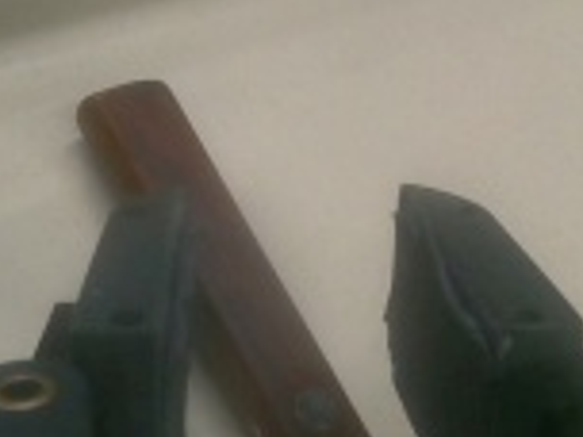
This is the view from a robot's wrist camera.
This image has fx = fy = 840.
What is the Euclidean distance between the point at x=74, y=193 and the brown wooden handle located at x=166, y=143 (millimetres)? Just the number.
18
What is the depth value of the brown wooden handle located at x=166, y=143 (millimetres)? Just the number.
133
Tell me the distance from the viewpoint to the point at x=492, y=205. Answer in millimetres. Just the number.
170
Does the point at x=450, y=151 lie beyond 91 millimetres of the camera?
Yes.
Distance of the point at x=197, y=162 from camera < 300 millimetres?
Yes.
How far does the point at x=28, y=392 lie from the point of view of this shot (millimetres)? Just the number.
69
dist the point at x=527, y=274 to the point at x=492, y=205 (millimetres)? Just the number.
86
